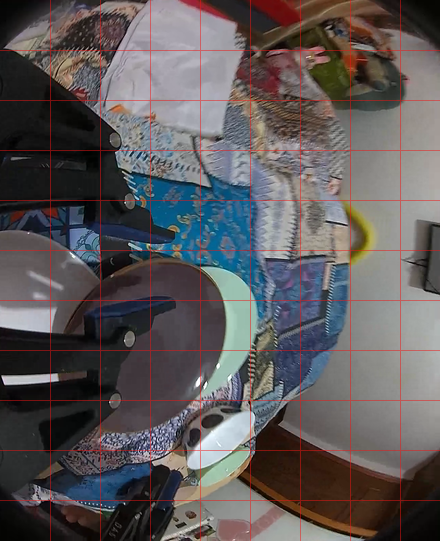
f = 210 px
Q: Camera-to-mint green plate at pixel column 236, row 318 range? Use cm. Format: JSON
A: {"value_cm": 27.7}
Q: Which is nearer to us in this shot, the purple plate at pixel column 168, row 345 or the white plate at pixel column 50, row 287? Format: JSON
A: {"value": "white plate"}
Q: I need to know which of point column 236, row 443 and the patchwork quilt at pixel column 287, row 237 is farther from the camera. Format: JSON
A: {"value": "patchwork quilt at pixel column 287, row 237"}
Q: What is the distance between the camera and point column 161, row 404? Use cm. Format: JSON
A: {"value_cm": 20.0}
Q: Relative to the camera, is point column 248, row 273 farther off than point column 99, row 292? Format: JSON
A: {"value": true}
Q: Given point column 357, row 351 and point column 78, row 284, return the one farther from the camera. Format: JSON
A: {"value": "point column 357, row 351"}
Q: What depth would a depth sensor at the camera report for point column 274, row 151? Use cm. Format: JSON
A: {"value_cm": 53.9}
